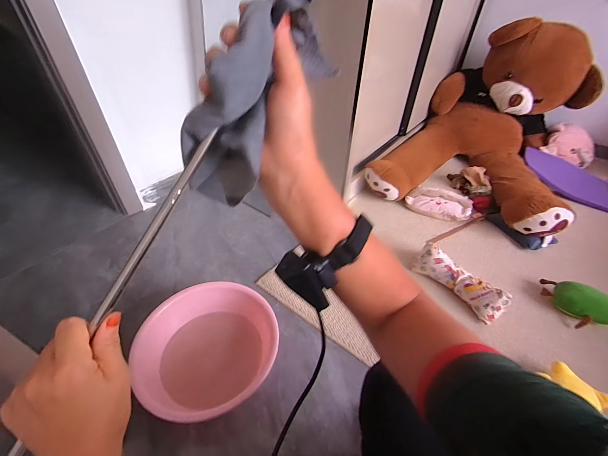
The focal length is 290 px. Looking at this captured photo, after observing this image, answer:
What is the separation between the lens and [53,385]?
22.2 cm

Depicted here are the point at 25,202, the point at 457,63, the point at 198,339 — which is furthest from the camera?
the point at 457,63

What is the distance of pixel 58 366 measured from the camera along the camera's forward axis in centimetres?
23.1

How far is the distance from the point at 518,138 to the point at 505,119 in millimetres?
154

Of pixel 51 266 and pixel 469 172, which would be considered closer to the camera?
pixel 51 266

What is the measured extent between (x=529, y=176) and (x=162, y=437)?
1877mm

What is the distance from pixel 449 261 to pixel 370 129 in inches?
44.15

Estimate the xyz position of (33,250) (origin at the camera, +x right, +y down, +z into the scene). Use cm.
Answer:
(-108.0, 8.9, 117.3)

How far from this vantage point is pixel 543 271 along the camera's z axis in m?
1.310

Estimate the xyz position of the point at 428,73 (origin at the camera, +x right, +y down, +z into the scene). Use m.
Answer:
(0.689, -0.856, 1.621)

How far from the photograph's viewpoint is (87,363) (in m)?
0.243

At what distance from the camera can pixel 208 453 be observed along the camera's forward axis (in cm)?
70.3

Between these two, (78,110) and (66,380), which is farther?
(78,110)

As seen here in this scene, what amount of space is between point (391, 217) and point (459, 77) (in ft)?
3.800

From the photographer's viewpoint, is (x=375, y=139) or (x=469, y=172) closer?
(x=469, y=172)

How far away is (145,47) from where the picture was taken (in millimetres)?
1153

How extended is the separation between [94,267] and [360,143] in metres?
1.600

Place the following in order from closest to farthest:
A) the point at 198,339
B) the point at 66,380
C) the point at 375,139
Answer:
1. the point at 66,380
2. the point at 198,339
3. the point at 375,139

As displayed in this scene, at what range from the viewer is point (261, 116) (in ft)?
0.798

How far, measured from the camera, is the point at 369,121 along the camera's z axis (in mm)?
1869

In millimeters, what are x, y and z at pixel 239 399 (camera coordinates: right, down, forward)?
(-159, 421, 721)

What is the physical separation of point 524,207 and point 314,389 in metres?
1.108

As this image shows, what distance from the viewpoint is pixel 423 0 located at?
1.428 metres
